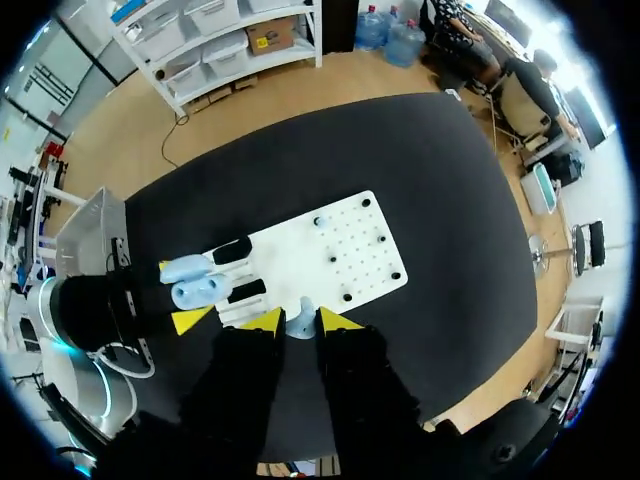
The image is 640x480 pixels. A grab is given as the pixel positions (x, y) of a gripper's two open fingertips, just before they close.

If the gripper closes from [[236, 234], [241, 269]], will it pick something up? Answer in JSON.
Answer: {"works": true}

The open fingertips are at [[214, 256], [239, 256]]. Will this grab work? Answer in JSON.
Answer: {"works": false, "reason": "finger_hits_object"}

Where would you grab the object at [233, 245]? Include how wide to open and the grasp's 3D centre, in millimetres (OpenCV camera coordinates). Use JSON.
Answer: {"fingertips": [[232, 237], [241, 267]], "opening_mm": 48, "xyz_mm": [-106, 29, 306]}

